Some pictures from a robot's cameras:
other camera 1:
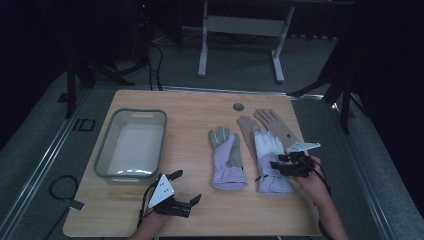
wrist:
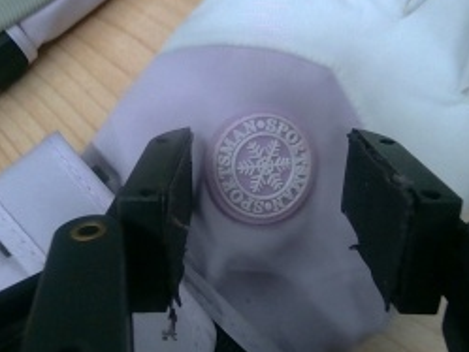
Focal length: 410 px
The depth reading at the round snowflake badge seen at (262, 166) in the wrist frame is 0.09 meters.
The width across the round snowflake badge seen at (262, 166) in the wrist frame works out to 0.02 meters.
